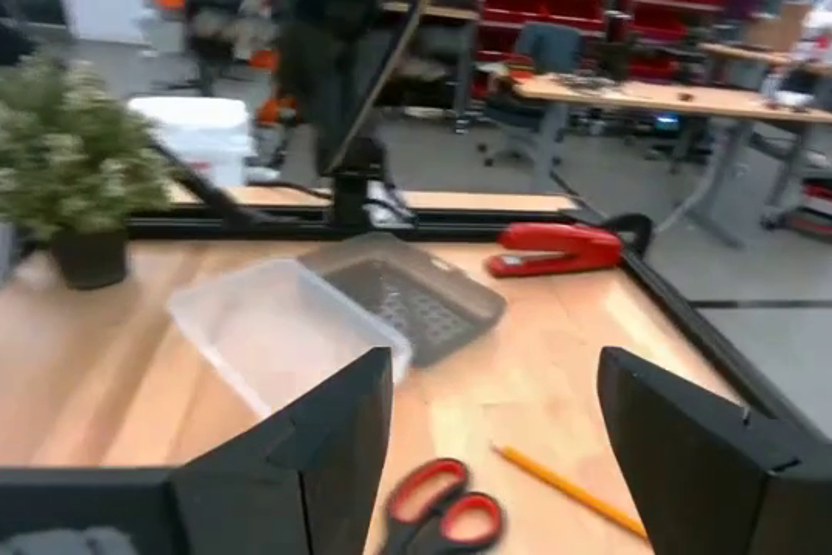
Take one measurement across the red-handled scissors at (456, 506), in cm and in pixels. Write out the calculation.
Physical span ≈ 7.7 cm
Edge pixels: (387, 506), (499, 506)
Span in pixels = 499 - 387 = 112 px
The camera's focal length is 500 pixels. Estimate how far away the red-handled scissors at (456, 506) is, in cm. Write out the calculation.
Distance = focal length * physical span / span in pixels = 500 * 7.7 / 112 = 34.4 cm
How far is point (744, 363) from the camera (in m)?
0.491
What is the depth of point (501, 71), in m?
2.679
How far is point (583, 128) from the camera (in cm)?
477.1
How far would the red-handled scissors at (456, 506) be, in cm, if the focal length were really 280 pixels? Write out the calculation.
Distance = focal length * physical span / span in pixels = 280 * 7.7 / 112 = 19.2 cm
